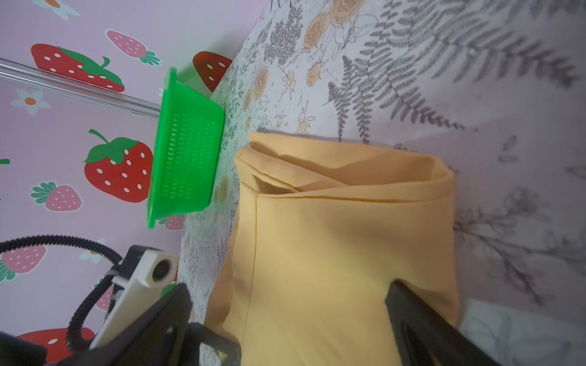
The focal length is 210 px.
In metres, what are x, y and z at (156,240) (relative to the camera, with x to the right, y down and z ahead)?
(-0.427, 0.182, 0.660)

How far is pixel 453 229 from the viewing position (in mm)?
87

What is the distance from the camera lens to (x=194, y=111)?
343 mm

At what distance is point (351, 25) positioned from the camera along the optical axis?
15.2 cm

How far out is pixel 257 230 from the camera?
8.01 inches

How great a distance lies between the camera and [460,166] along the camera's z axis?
8.9cm

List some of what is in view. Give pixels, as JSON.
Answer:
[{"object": "green mesh basket", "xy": [186, 159]}]

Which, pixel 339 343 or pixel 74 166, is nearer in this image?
pixel 339 343

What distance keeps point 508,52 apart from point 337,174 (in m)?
0.089

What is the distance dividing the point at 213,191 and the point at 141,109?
467 millimetres

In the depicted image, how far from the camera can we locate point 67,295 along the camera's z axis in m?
0.535

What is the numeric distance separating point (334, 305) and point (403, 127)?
4.12 inches

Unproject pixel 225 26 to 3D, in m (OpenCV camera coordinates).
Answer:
(-0.116, -0.261, 0.375)

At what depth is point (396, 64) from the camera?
11.9 centimetres

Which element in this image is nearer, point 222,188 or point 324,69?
point 324,69

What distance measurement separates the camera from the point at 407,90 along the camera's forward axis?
0.111 metres

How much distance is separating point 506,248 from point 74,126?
0.854 meters

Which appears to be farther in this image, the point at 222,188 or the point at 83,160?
the point at 83,160
